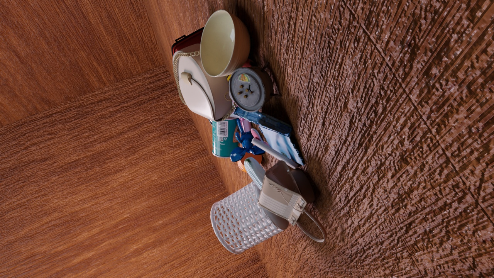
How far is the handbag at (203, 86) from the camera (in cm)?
100.4
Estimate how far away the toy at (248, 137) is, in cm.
112.8
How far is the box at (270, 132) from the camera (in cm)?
91.3
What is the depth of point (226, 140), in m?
1.185
